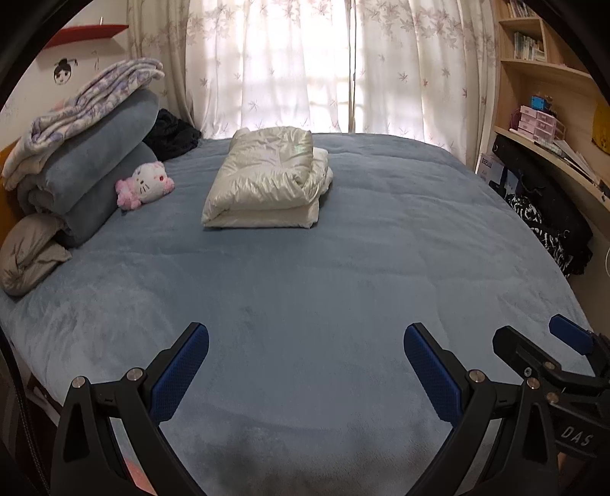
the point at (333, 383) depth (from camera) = 28.4 centimetres.
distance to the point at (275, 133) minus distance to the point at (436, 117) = -50.3 centimetres.
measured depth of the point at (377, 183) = 72.0 centimetres.
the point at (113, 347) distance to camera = 29.9 centimetres.
